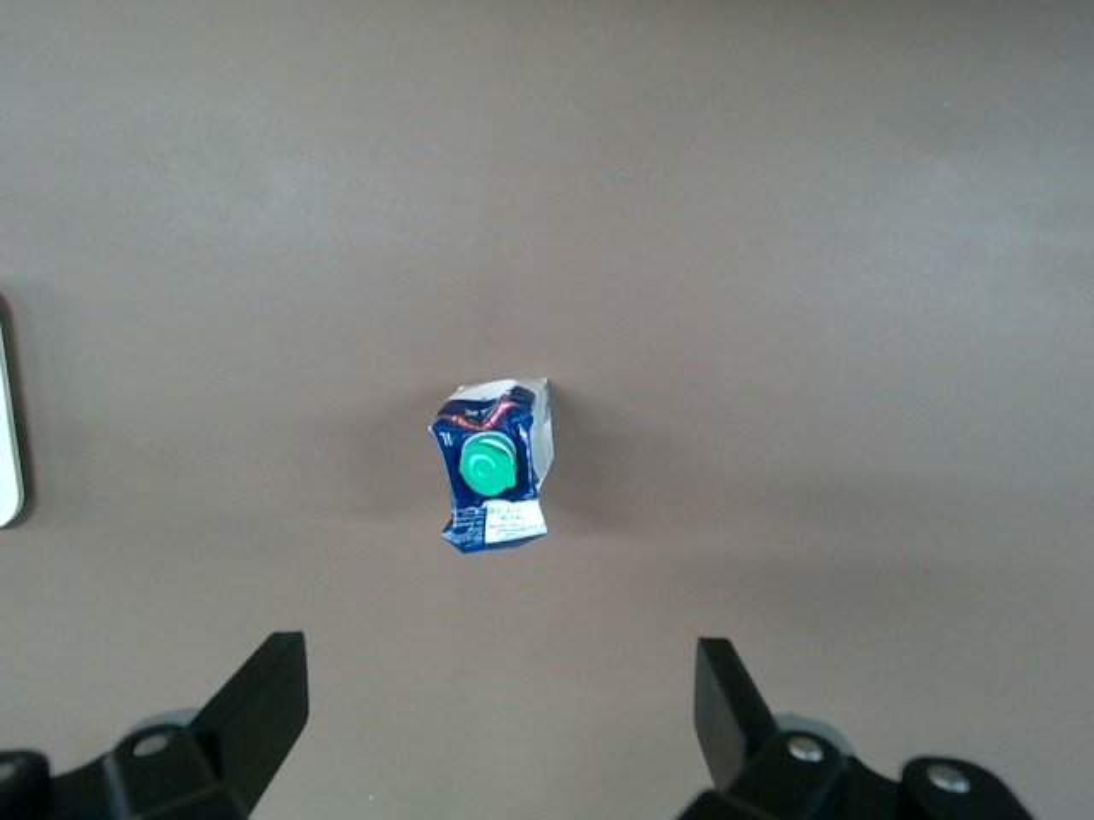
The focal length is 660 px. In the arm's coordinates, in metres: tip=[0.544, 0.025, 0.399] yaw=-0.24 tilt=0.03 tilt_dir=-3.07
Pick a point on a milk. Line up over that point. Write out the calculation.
Milk: at (493, 463)
Spot straight below the gripper: (539, 475)
Error right in the picture ≈ -0.025 m
Error up in the picture ≈ 0.008 m
Picture right, in the arm's axes = (cos(yaw), sin(yaw)) = (cos(-0.24), sin(-0.24)) = (0.971, -0.238)
Picture up, in the arm's axes = (-sin(yaw), cos(yaw)) = (0.238, 0.971)
Move = error right · picture right + error up · picture up = -0.025 · (0.971, -0.238) + 0.008 · (0.238, 0.971) = (-0.022, 0.014) m
Target = tip + move = (0.544, 0.025) + (-0.022, 0.014) = (0.522, 0.039) m
Distance to move = √((-0.022)² + 0.014²) = 0.026 m
Lined up already (within 0.02 m)? 0.026 ≥ 0.02, so no
